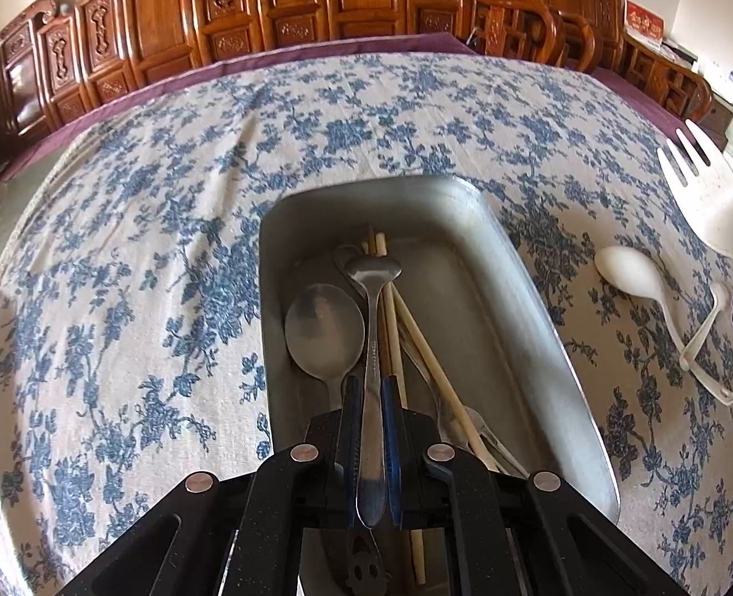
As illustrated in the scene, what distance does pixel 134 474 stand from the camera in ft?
0.472

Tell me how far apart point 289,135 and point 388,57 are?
0.978 ft

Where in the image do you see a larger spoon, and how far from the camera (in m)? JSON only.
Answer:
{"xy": [324, 332], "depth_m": 0.178}

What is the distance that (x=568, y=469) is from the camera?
127mm

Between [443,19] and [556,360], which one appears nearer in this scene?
[556,360]

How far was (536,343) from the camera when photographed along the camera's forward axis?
146 millimetres

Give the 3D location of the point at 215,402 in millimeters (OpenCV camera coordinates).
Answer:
(-84, 58, 171)

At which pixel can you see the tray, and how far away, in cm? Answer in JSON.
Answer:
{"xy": [527, 313], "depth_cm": 15.0}

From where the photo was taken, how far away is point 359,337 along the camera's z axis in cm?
18.0

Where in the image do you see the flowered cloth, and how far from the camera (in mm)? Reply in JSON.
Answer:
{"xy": [123, 284], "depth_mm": 218}

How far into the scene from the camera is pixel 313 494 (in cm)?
7.1

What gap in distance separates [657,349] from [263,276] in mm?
264

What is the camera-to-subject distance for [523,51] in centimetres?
63.6

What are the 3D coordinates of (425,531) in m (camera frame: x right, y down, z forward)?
(0.028, 0.111, 0.133)

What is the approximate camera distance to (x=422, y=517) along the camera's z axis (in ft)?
0.213

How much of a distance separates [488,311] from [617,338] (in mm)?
100

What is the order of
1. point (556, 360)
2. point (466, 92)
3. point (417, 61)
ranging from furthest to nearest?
point (417, 61)
point (466, 92)
point (556, 360)

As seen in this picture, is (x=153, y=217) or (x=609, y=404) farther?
(x=153, y=217)

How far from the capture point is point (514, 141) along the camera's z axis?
31.1 centimetres

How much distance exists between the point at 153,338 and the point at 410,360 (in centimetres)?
16.4
